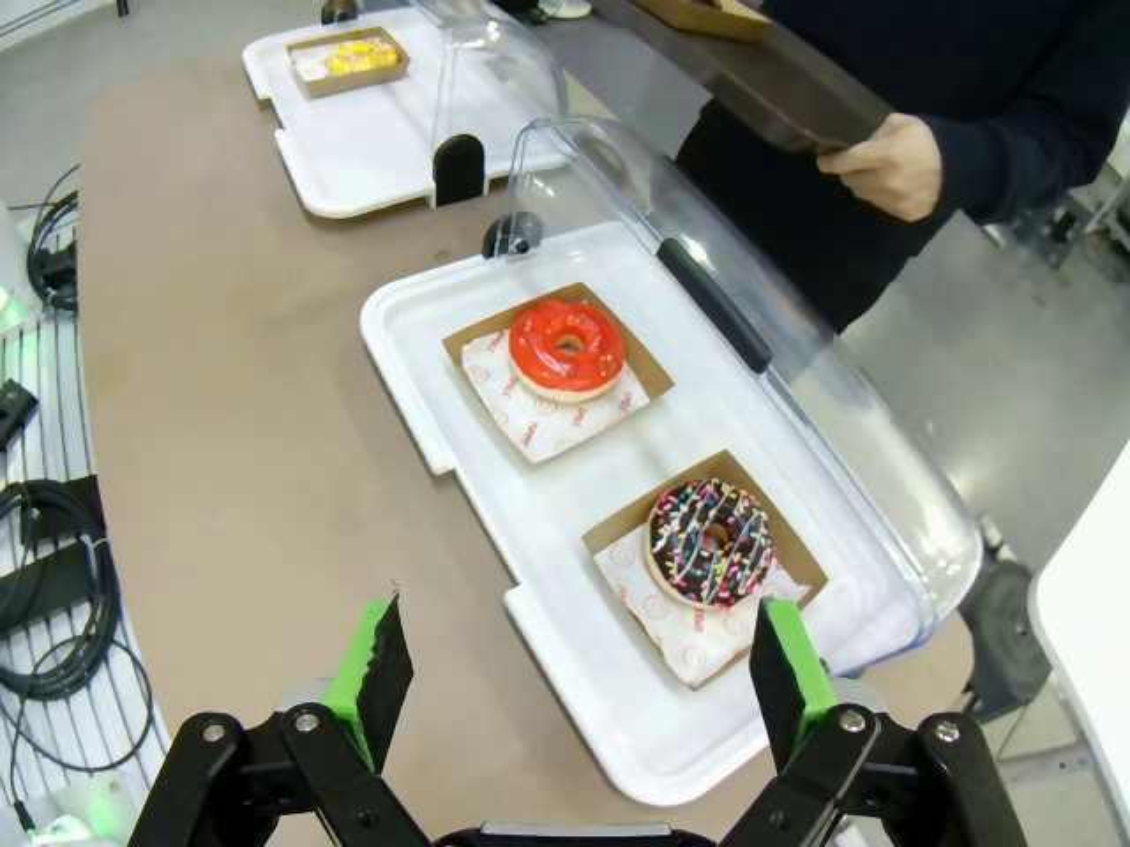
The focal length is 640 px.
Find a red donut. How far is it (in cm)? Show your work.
Location: (567, 344)
Endpoints: (509, 351), (624, 351)
Apparent size = 624 - 509 = 115 px
Real size ~ 9.1 cm
Depth = focal length * real size / apparent size = 640 * 9.1 / 115 = 50.6 cm
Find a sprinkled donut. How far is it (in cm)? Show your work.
Location: (712, 551)
Endpoints: (710, 479), (710, 606)
Apparent size = 606 - 479 = 127 px
Real size ~ 9.1 cm
Depth = focal length * real size / apparent size = 640 * 9.1 / 127 = 45.9 cm
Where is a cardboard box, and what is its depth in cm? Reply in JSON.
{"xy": [323, 87], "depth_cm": 67.3}
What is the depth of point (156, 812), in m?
0.065
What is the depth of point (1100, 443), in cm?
201.2
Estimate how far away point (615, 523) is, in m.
0.450
